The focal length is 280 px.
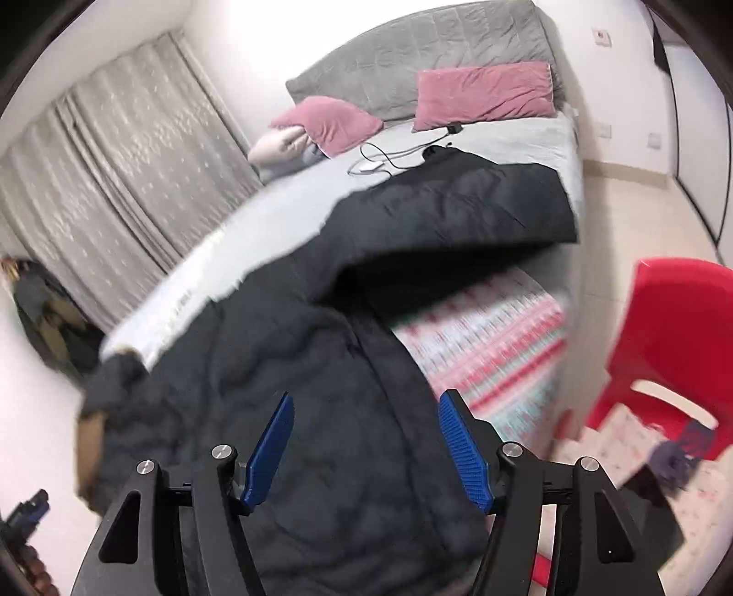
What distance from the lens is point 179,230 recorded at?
2.029 metres

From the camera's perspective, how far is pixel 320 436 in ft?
0.793

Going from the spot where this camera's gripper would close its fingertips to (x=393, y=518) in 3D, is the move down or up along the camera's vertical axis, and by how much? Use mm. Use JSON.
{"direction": "down", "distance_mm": 114}

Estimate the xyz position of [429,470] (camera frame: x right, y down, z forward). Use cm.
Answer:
(5.1, 12.0, 19.6)

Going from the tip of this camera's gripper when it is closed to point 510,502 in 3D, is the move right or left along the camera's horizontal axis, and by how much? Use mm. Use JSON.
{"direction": "right", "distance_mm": 34}

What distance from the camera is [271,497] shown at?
20.8cm

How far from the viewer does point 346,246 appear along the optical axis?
0.317 metres

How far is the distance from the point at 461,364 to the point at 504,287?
116 mm

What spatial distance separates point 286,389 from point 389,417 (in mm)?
130

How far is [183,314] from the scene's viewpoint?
71.3 centimetres

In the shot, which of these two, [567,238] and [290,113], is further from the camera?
[290,113]

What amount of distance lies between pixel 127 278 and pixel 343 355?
2477 mm

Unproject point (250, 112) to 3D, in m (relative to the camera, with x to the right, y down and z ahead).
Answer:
(-1.104, -1.972, 1.951)

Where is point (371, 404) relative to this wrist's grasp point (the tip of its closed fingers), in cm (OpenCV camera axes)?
(0.3, 4.3, 12.3)

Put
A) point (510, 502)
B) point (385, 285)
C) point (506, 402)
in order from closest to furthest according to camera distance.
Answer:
point (510, 502), point (506, 402), point (385, 285)

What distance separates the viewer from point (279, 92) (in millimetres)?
1657

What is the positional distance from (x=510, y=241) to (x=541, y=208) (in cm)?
6.8

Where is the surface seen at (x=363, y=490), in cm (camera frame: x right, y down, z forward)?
(-0.3, 13.6, 19.4)

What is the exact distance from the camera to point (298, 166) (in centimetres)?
148.4

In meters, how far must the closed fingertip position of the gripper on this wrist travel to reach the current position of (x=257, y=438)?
0.061

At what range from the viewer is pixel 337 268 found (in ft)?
1.039

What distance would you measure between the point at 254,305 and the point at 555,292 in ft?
1.508

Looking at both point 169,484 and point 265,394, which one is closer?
point 169,484

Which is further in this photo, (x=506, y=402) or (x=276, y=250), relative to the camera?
(x=276, y=250)

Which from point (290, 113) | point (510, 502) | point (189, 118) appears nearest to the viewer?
point (510, 502)

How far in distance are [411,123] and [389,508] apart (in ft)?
5.478

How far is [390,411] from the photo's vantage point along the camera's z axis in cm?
24.3
